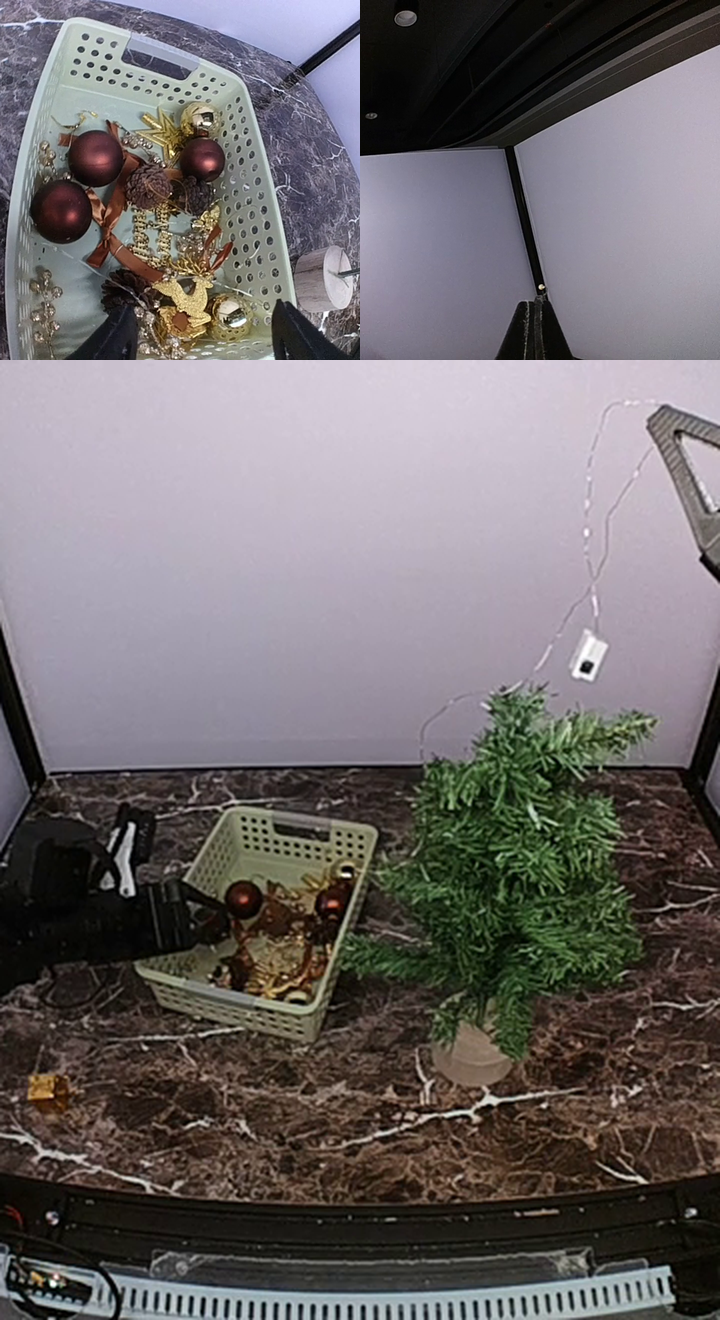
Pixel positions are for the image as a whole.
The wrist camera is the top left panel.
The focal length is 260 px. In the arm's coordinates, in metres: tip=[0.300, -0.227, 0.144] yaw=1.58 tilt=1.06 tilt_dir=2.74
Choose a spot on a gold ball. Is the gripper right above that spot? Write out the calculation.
Gold ball: pixel (231, 316)
Spot straight below the gripper: (111, 311)
Offset right in the picture ≈ 0.096 m
Offset up in the picture ≈ -0.002 m
Picture right, in the arm's axes = (cos(yaw), sin(yaw)) = (cos(1.58), sin(1.58)) = (-0.009, 1.000)
Picture up, in the arm's axes = (-sin(yaw), cos(yaw)) = (-1.000, -0.009)
Move = offset right × picture right + offset up × picture up = 0.096 × (-0.009, 1.000) + (-0.002) × (-1.000, -0.009) = (0.001, 0.096) m
Target = tip + move = (0.300, -0.227) + (0.001, 0.096) = (0.301, -0.131) m
Length of the move = √(0.001² + 0.096²) = 0.096 m
Lined up (within 0.02 m)? 0.096 ≥ 0.02, so no
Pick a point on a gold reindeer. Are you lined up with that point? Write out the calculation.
Gold reindeer: pixel (185, 297)
Spot straight below the gripper: (111, 311)
Offset right in the picture ≈ 0.055 m
Offset up in the picture ≈ 0.015 m
Picture right, in the arm's axes = (cos(yaw), sin(yaw)) = (cos(1.58), sin(1.58)) = (-0.009, 1.000)
Picture up, in the arm's axes = (-sin(yaw), cos(yaw)) = (-1.000, -0.009)
Move = offset right × picture right + offset up × picture up = 0.055 × (-0.009, 1.000) + 0.015 × (-1.000, -0.009) = (-0.015, 0.055) m
Target = tip + move = (0.300, -0.227) + (-0.015, 0.055) = (0.285, -0.172) m
Length of the move = √((-0.015)² + 0.055²) = 0.057 m
Lined up (within 0.02 m)? 0.057 ≥ 0.02, so no
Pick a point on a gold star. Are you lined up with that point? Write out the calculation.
Gold star: pixel (162, 129)
Spot straight below the gripper: (111, 311)
Offset right in the picture ≈ 0.029 m
Offset up in the picture ≈ 0.194 m
Picture right, in the arm's axes = (cos(yaw), sin(yaw)) = (cos(1.58), sin(1.58)) = (-0.009, 1.000)
Picture up, in the arm's axes = (-sin(yaw), cos(yaw)) = (-1.000, -0.009)
Move = offset right × picture right + offset up × picture up = 0.029 × (-0.009, 1.000) + 0.194 × (-1.000, -0.009) = (-0.194, 0.027) m
Target = tip + move = (0.300, -0.227) + (-0.194, 0.027) = (0.106, -0.200) m
Length of the move = √((-0.194)² + 0.027²) = 0.196 m
Lined up (within 0.02 m)? 0.196 ≥ 0.02, so no
